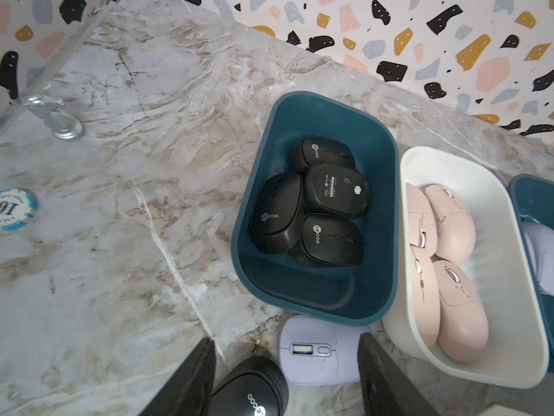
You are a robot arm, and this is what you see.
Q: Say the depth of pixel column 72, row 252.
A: 0.237 m
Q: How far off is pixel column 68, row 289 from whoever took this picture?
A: 0.224 m
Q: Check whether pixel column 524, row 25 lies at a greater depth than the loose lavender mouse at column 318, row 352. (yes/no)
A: Yes
